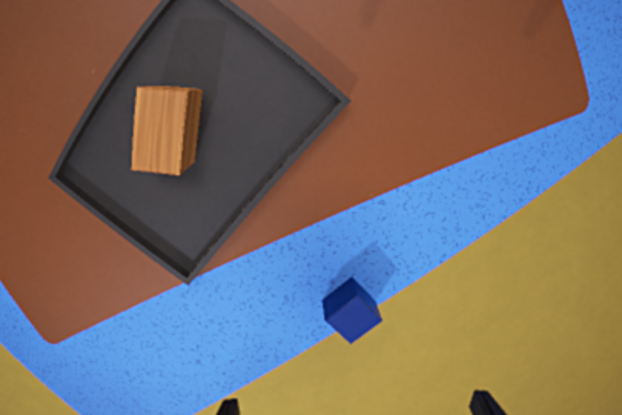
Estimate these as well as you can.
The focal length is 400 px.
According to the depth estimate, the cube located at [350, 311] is 21.7 centimeters from the camera.
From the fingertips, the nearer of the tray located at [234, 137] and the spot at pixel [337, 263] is the spot at pixel [337, 263].
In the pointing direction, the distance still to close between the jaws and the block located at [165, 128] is 8.1 centimeters.
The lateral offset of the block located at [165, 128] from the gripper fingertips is 7.9 centimeters left.
